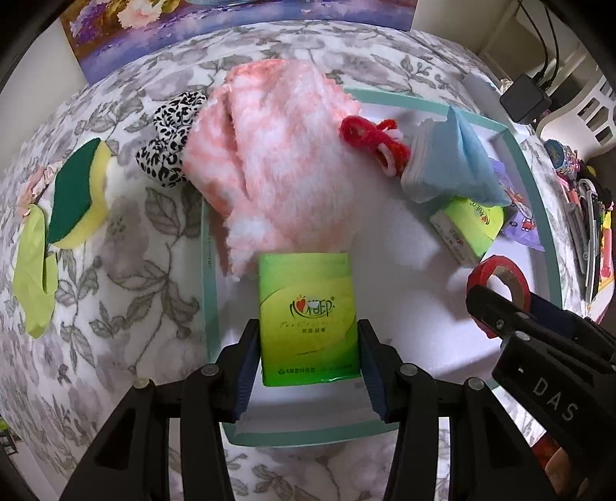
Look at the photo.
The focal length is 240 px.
Taking the green tissue pack at (308, 322) as the fixed target, in which direction, right or left, must the spotted scrunchie at (159, 159) travel within the frame? -> right
With the gripper camera view in mind, would the green tissue pack at (308, 322) be wider than 2.3 centimetres? Yes or no? -> yes
Considering only the image's vertical axis, to reach the green tissue pack at (308, 322), which way does the spotted scrunchie at (159, 159) need to move? -> down
